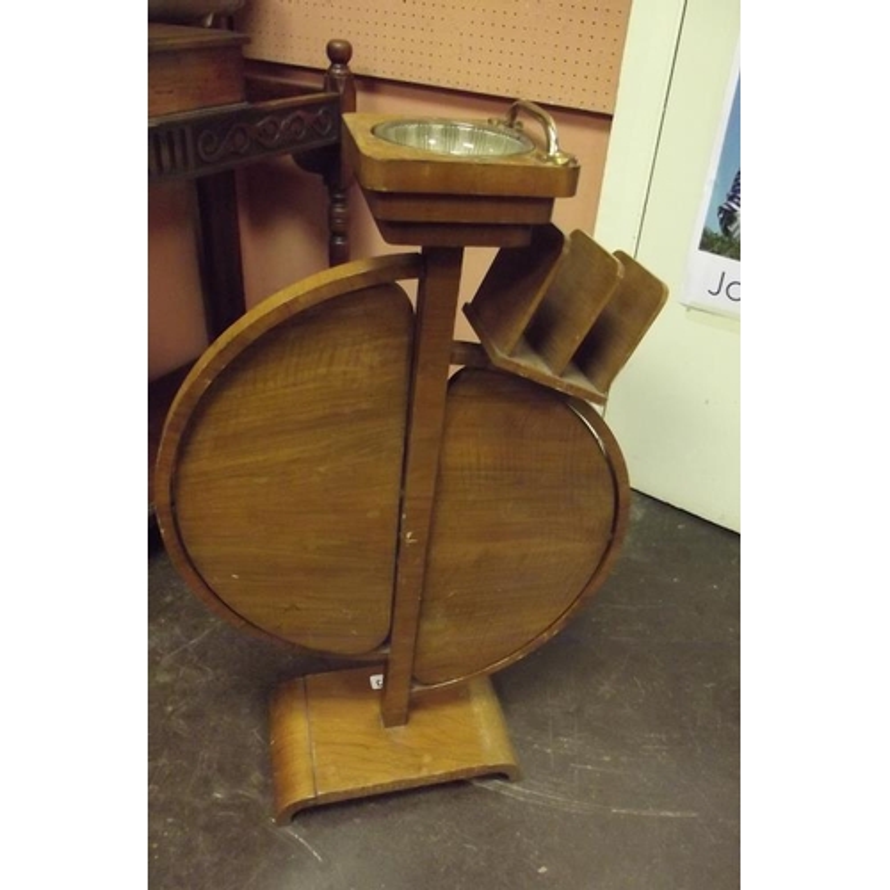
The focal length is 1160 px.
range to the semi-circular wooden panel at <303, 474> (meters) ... 1.1
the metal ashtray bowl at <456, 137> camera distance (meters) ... 1.1
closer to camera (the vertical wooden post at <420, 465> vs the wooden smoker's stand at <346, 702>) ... vertical wooden post
